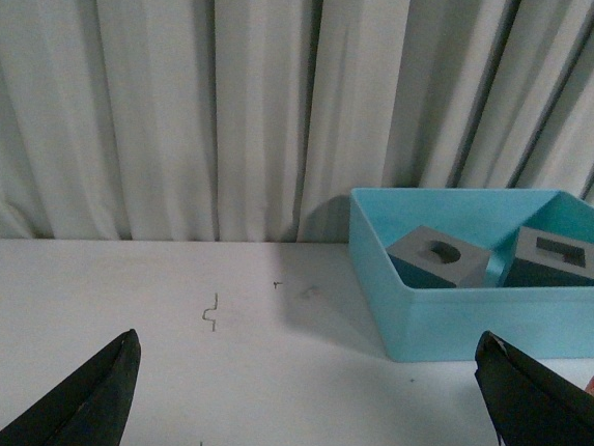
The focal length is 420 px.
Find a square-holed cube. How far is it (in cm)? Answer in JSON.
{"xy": [431, 258], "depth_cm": 46.9}
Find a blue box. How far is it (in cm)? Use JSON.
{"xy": [424, 325], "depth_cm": 40.3}
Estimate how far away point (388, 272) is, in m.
0.424
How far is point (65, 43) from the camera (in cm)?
47.5
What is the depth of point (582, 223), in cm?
54.8
